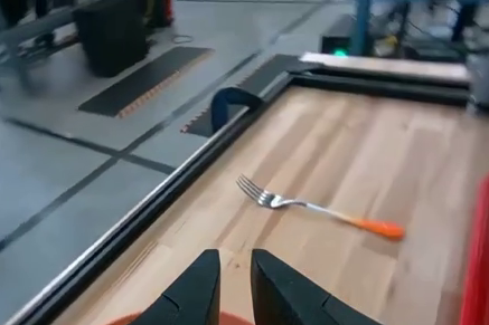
Is the fork seen at (x=269, y=200) to the right of the fingers? Yes or no?
yes
would the gripper's fingertips end up short of the fork seen at (x=269, y=200) after going 20 cm forward? Yes or no?
yes
